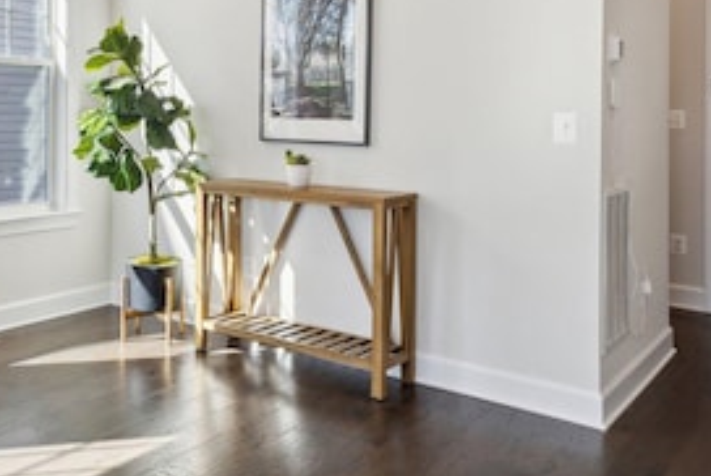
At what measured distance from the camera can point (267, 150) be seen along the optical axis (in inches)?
158

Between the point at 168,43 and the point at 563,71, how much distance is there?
2108 mm

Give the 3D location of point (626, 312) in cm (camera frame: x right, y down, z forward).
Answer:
(106, 27, 370)

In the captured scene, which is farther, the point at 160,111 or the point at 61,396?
the point at 160,111

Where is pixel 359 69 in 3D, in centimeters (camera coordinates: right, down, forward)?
(1, -77, 365)

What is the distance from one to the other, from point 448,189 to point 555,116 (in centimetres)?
53

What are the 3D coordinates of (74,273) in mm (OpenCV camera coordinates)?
(-1617, 213, 4459)

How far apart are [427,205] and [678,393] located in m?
1.28

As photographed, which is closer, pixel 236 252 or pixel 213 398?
pixel 213 398

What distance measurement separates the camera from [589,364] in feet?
11.0

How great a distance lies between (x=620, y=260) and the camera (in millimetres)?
3626

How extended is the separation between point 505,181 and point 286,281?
1189 millimetres

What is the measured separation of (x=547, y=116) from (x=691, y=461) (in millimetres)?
1264

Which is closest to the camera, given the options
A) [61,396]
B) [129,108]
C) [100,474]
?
[100,474]

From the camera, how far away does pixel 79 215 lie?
4.42m

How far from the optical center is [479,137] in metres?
3.46

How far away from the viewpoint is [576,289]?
3.34 m

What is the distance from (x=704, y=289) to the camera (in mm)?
5278

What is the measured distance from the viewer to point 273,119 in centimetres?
395

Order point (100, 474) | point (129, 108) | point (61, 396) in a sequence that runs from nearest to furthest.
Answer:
1. point (100, 474)
2. point (61, 396)
3. point (129, 108)

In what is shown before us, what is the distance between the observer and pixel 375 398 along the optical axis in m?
3.45

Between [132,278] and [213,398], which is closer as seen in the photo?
[213,398]

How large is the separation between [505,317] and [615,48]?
3.73 ft
